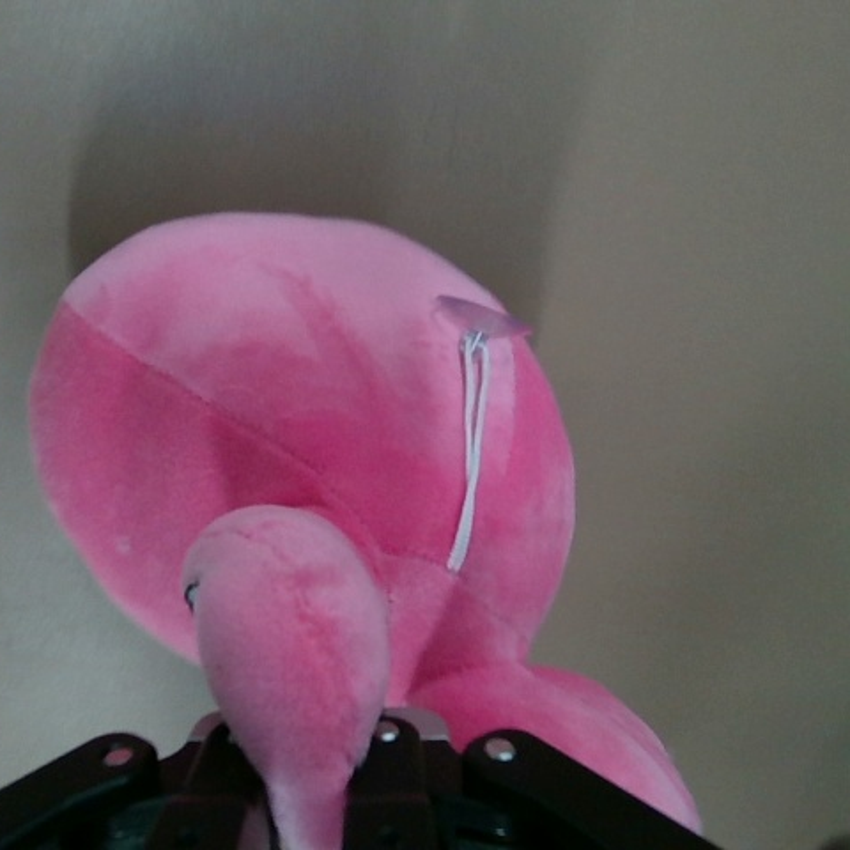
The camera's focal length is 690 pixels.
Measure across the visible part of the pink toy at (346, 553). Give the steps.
Actual size ≈ 14.1 cm
Edges: (141, 624), (572, 477)
Size in pixels = √((572 − 141)² + (624 − 477)²) = 455 px
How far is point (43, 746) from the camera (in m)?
0.331
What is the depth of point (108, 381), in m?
0.186
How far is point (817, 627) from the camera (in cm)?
46.3
